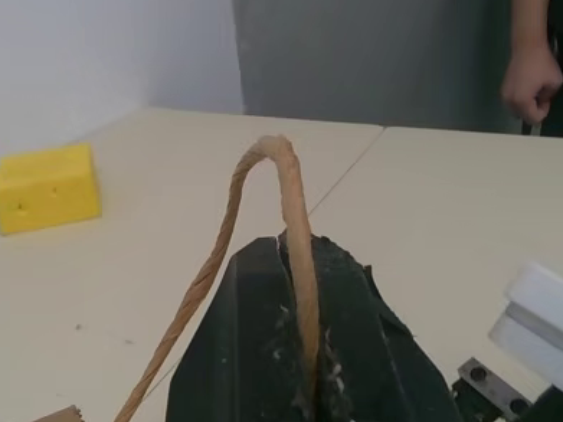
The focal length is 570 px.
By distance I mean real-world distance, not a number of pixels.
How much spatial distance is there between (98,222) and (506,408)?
44.5 cm

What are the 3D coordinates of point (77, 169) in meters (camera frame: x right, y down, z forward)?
(-0.195, -0.040, 0.530)

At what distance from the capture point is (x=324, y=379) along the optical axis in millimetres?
62

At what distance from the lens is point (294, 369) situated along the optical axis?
0.202 feet

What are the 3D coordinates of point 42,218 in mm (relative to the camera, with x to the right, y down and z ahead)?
(-227, 7, 523)

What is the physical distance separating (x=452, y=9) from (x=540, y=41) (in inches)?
5.91

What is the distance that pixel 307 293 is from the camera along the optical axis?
0.07 meters

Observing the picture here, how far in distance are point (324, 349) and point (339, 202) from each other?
474 millimetres

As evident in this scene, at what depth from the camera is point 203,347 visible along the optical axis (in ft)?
0.22

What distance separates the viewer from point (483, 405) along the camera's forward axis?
7.24 inches

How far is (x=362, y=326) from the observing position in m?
0.07

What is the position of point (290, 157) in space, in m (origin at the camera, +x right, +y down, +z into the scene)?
(0.001, -0.008, 0.082)

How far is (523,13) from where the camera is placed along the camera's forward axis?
0.86 meters

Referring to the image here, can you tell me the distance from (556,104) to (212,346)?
3.169 ft

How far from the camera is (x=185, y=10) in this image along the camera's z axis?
854 mm

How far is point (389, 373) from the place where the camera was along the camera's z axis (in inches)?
2.49
